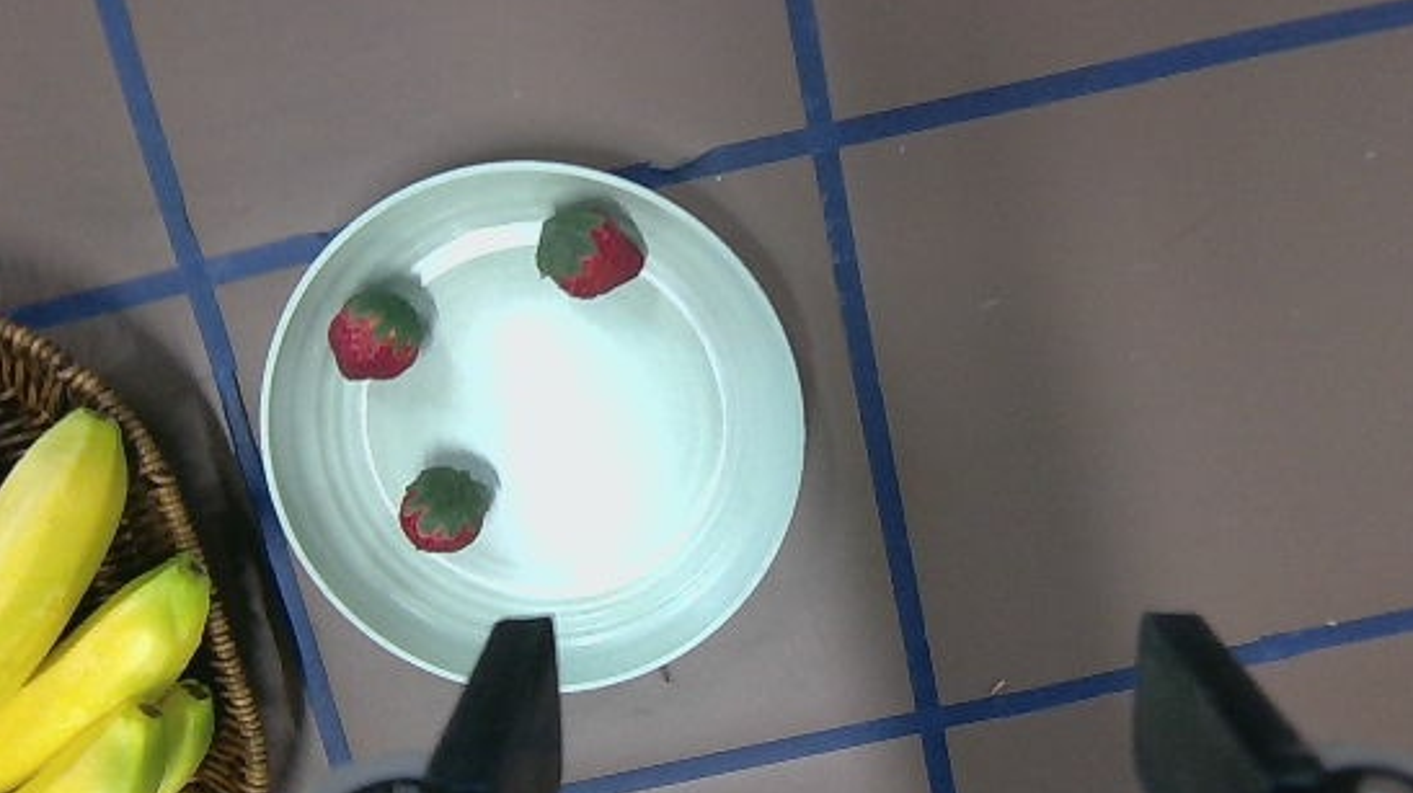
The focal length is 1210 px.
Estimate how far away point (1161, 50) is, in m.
0.44
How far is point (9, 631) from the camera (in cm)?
39.5
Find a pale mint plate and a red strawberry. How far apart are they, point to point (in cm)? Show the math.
Pale mint plate: at (634, 417), depth ~ 45.9 cm
Red strawberry: at (590, 251), depth ~ 42.1 cm
Gap in the image plane ~ 6.0 cm
Depth gap = 45.9 - 42.1 = 3.8 cm
Total distance = sqrt(gap in the image plane**2 + depth gap**2) = sqrt(6.0**2 + 3.8**2) = 7.1 cm
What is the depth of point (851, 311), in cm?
45.6
